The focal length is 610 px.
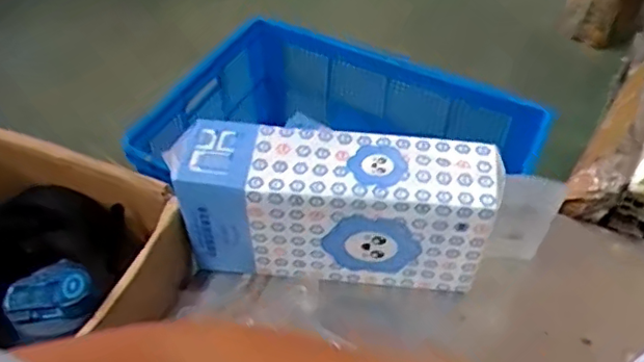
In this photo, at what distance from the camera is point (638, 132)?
80.9 cm

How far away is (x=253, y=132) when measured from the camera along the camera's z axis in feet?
2.210

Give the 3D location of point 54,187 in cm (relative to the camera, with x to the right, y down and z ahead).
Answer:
(-37.0, 0.9, 84.6)

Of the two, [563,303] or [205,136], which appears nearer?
[205,136]

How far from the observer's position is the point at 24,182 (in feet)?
3.017

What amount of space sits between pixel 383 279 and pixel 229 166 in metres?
0.225

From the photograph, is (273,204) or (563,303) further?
(563,303)

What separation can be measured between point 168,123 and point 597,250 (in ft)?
5.082

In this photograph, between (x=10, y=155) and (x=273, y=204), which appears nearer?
(x=273, y=204)

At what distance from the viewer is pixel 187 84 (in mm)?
2595

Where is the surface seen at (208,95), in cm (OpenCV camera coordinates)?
(-48.6, -36.6, 261.5)

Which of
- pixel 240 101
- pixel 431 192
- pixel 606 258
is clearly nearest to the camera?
pixel 431 192

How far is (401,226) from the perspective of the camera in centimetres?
62.9

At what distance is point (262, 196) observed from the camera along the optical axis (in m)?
0.631

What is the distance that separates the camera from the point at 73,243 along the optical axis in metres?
0.830

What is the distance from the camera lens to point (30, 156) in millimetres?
846

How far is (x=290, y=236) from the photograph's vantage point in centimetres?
68.1

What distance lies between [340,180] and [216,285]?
0.235 metres

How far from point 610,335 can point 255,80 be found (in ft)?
7.222

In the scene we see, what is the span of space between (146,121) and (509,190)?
1.487 m

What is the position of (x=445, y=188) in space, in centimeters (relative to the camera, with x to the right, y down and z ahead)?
(12.1, 0.8, 59.9)

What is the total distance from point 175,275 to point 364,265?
0.247 meters

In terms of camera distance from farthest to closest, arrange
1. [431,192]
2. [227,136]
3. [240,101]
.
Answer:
[240,101]
[227,136]
[431,192]
